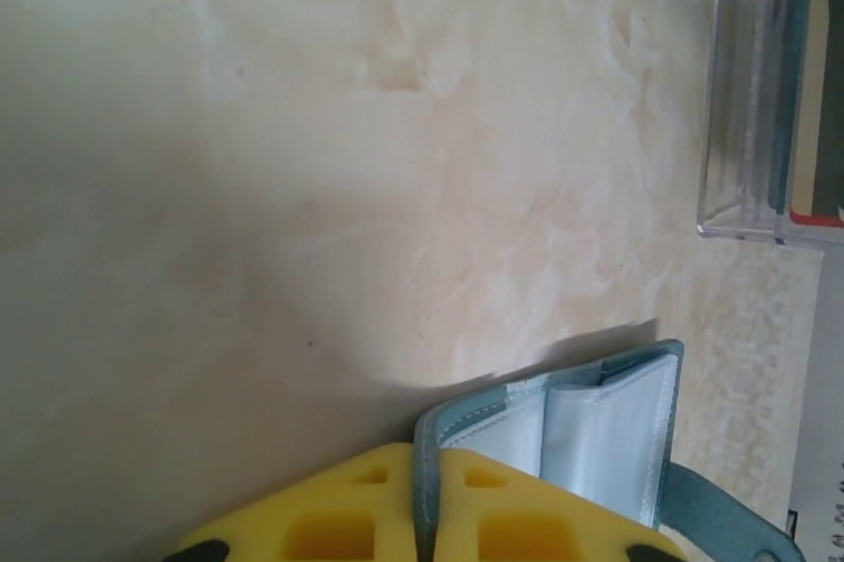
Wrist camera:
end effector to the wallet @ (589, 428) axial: 4 centimeters
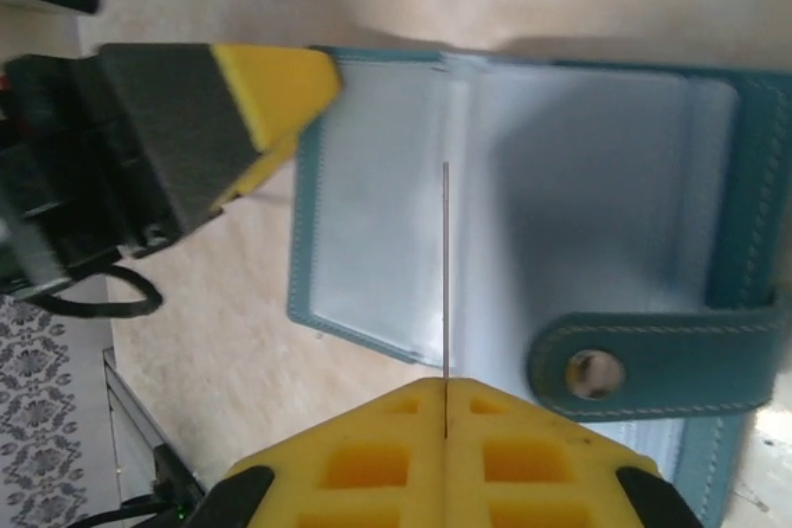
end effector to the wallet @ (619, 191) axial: 4 centimeters
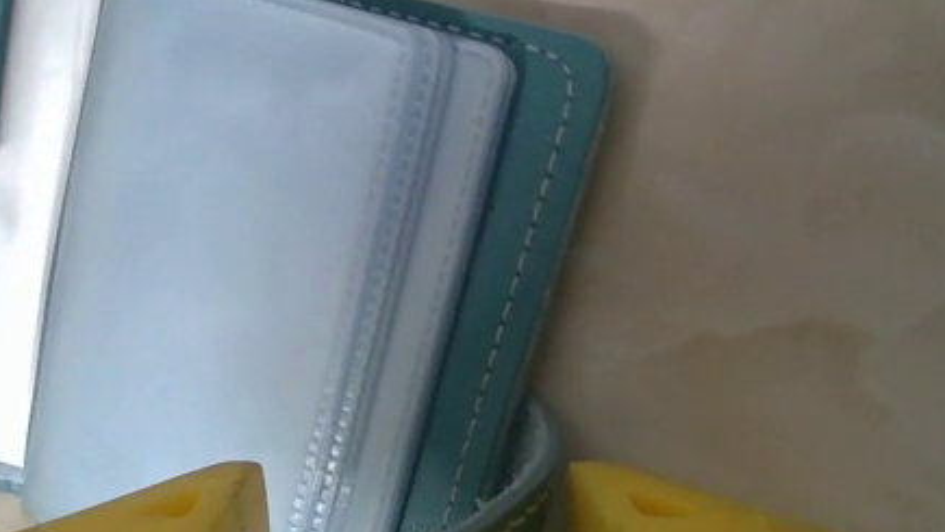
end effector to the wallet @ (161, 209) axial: 4 centimeters
